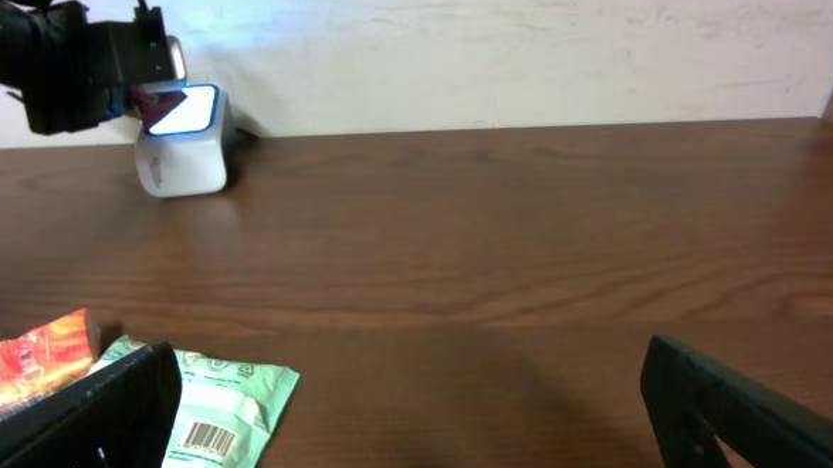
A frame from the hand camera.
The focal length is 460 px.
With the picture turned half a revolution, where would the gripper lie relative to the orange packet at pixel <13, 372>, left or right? Left
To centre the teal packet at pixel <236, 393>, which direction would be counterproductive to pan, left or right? Right
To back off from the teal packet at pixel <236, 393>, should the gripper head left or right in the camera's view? Right
